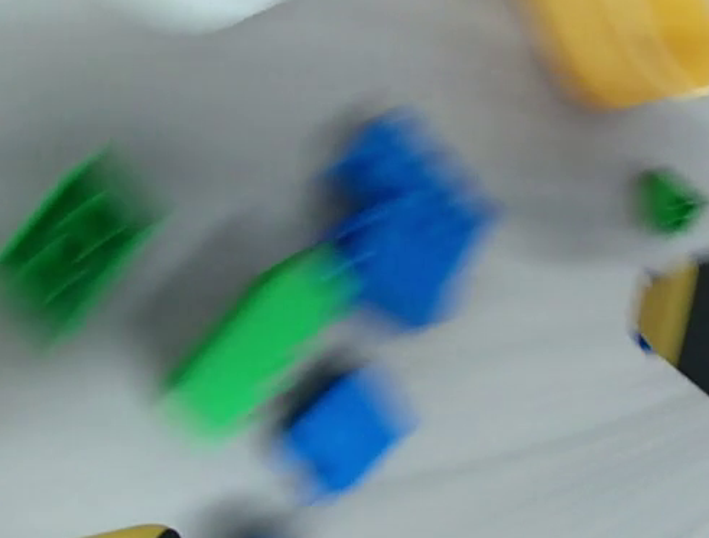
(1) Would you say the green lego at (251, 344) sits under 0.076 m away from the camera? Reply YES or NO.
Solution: NO
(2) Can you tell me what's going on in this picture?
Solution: Several blue and green toy-like blocks lie on a pale grey surface, with part of a yellow-orange object at the top right and dark-and-yellow gripper parts at the edges.
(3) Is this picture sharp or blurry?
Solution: Very blurry, as if from motion
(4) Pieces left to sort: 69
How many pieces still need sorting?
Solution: There are 69 pieces left to sort.
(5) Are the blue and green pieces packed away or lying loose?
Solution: Lying loose
